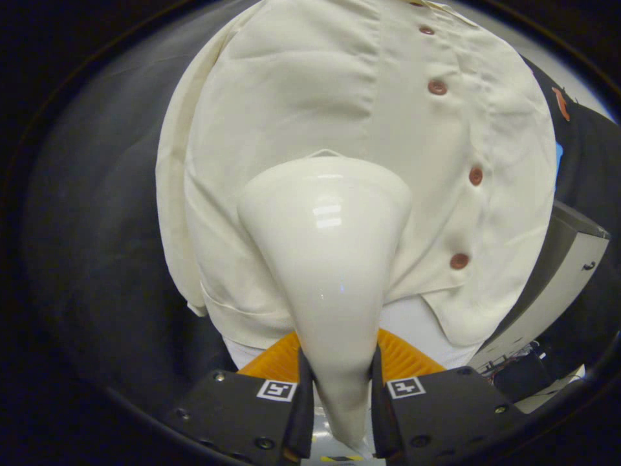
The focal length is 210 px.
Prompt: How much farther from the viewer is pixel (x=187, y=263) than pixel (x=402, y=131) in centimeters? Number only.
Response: 7.4

